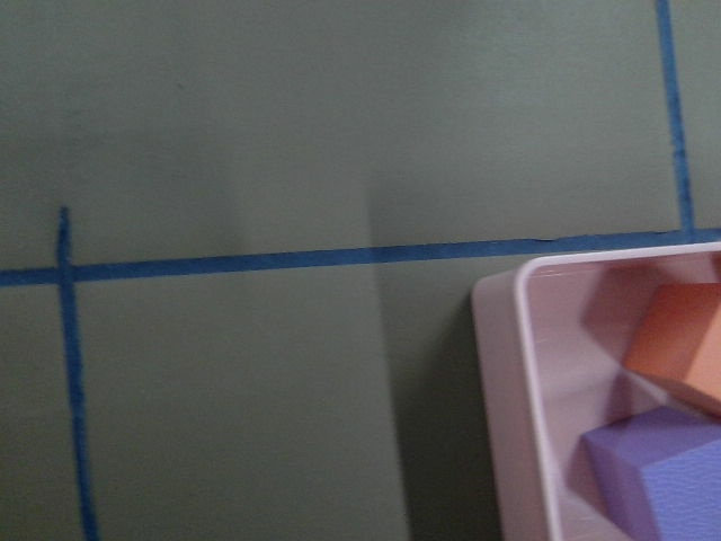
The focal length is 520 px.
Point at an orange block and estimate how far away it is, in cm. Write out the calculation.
Position in the image: (674, 349)
Opposite edges: (671, 284), (671, 393)
Apparent size = 393 − 284 = 109 px
Actual size ≈ 7.0 cm
Depth = focal length × actual size ÷ apparent size = 520 × 7.0 ÷ 109 = 33.4 cm
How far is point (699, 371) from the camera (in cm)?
29.5
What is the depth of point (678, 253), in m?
0.249
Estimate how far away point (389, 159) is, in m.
0.334
